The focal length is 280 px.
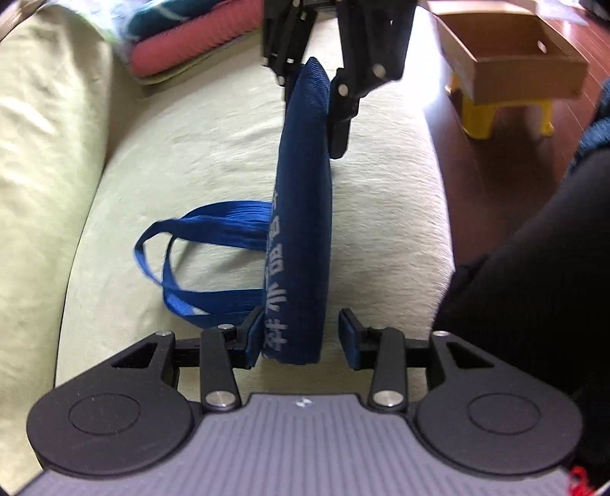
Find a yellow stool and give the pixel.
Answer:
(477, 119)

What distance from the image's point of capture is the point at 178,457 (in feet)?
0.132

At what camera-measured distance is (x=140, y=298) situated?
0.821 feet

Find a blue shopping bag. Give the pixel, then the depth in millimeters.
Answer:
[301,236], 132 millimeters

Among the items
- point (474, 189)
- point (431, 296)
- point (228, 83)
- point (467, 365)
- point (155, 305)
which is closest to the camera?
point (467, 365)

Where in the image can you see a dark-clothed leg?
(534, 285)

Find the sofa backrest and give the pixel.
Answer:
[41,153]

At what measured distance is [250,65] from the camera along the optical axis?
0.354 meters

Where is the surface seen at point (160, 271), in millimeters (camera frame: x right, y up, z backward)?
(-143, -20, -245)

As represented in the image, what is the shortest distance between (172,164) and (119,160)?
196 millimetres

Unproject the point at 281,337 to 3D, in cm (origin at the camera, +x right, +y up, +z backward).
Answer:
(-1.3, -4.1, -12.8)

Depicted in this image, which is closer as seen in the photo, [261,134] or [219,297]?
[219,297]

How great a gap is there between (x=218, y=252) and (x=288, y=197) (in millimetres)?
114

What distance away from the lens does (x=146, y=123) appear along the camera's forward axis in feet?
1.379

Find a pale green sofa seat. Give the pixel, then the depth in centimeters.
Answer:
(198, 160), 29.7 centimeters

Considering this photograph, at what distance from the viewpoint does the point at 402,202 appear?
7.56 inches

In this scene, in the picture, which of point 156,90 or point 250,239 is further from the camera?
point 156,90

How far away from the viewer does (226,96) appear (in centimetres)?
33.7

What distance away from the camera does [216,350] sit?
83 mm

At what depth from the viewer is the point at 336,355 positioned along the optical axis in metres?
0.169

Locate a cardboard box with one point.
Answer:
(510, 50)

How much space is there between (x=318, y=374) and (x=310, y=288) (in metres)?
0.072

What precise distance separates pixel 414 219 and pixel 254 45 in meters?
0.417
